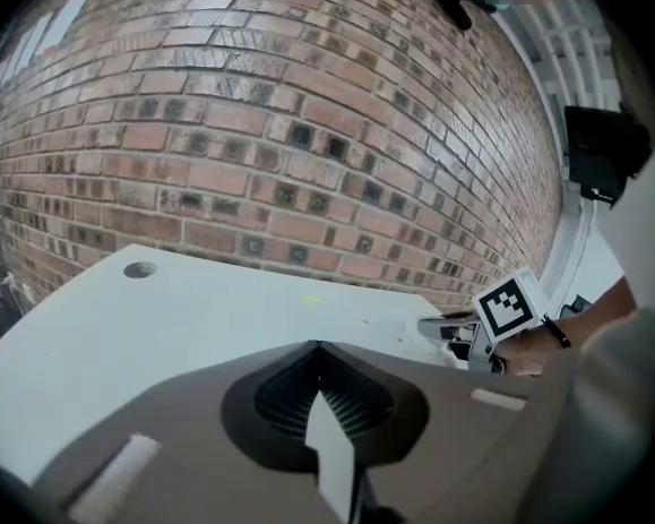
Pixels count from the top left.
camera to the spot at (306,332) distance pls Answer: That's 23.4 cm.
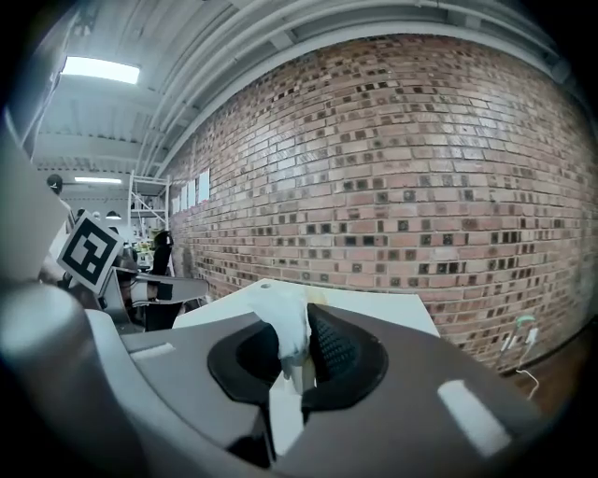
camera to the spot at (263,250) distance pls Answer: That's 83.1 cm.
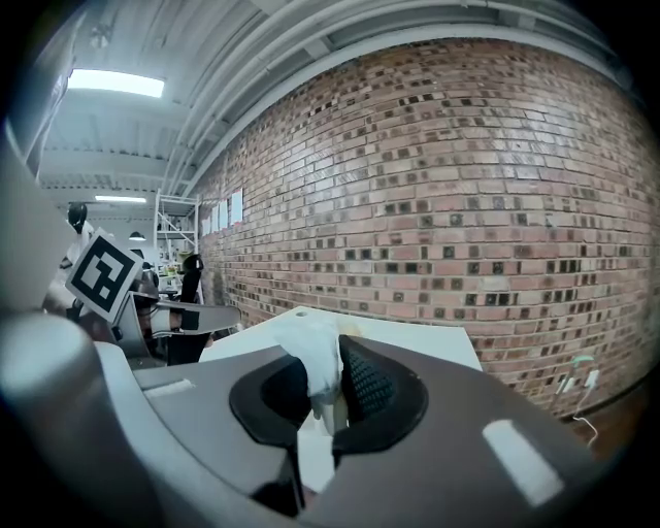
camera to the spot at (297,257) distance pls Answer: That's 87.5 cm.
